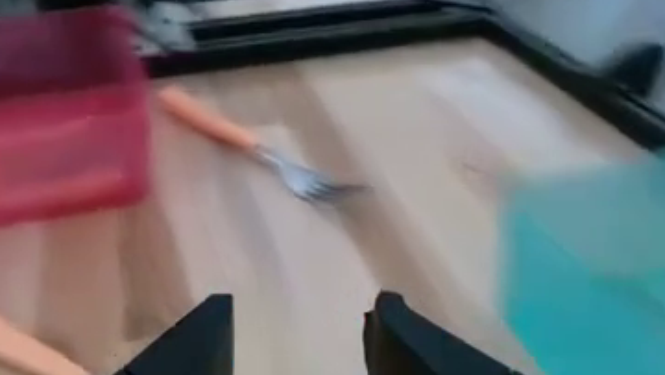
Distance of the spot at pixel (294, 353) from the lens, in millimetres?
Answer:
286
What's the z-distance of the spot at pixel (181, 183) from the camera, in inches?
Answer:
15.4
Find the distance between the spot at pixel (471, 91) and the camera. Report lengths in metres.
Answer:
0.531
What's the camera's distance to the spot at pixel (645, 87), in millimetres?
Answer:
503
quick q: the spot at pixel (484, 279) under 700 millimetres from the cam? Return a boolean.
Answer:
True
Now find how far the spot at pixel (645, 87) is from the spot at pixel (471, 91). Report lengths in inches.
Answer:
4.9
